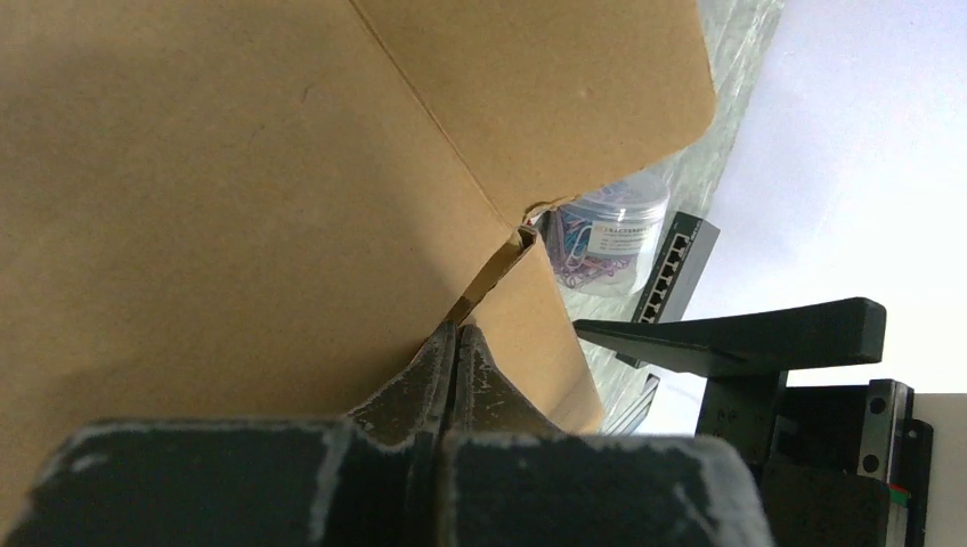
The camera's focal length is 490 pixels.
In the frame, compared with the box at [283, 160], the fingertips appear lower.
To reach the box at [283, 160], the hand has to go left.
